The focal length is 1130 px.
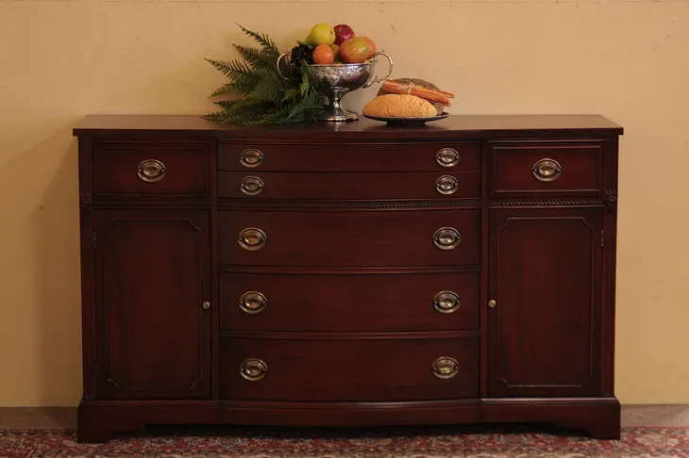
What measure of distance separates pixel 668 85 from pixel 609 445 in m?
1.08

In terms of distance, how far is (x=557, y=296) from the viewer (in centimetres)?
314

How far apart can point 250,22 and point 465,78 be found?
26.0 inches

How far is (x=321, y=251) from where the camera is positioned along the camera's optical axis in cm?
307

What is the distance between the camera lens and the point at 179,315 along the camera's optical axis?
3.12 m

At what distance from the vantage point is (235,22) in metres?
3.32

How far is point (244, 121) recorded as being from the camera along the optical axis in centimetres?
312

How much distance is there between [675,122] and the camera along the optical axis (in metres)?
3.39

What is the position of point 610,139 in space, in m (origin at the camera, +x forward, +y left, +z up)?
(3.05, -0.72, 0.24)

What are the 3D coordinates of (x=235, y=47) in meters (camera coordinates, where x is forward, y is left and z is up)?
(3.32, 0.32, 0.54)

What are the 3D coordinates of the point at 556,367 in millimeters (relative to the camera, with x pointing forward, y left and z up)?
(3176, -597, -390)

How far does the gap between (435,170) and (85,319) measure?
1.05 m

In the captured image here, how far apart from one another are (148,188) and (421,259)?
0.77 meters

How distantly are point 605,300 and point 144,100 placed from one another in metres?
1.46

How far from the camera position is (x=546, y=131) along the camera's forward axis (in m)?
3.04

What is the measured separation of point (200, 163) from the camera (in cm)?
303

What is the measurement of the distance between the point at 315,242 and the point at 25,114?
986 mm

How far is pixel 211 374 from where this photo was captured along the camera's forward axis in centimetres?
314
